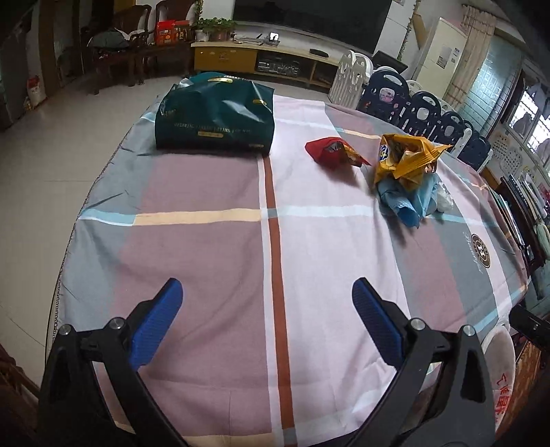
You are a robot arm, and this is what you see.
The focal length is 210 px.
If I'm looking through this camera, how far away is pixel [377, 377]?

From the lens, pixel [377, 377] is about 0.125 m away.

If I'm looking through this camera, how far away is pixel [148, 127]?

From the lens, pixel [148, 127] is about 0.264 m away.

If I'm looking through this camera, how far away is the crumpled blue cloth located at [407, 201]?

From the lens, the crumpled blue cloth located at [407, 201] is about 0.221 m away.

